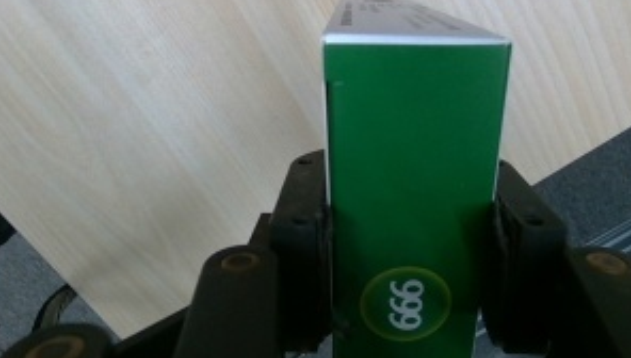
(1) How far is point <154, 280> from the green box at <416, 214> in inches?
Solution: 10.8 in
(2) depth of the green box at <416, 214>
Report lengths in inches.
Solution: 3.2 in
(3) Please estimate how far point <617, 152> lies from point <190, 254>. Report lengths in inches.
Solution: 39.9 in
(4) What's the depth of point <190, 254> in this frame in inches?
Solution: 12.3 in
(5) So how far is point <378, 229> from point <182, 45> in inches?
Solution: 8.8 in
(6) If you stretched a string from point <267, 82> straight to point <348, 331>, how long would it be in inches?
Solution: 8.2 in
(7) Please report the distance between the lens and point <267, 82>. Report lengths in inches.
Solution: 11.0 in
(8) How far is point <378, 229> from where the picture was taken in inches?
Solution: 3.3 in
